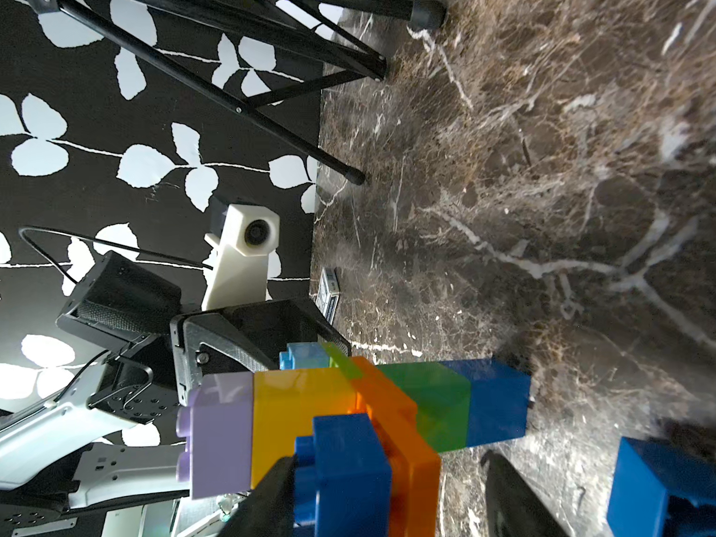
[request] Is it wrong to say that the dark blue prong sits right of the blue brick near (706, 508) from the camera's point of view?
[reply] yes
[request] If the robot was trying to centre the blue brick near (706, 508), did its aim overshoot to the right?
[reply] no
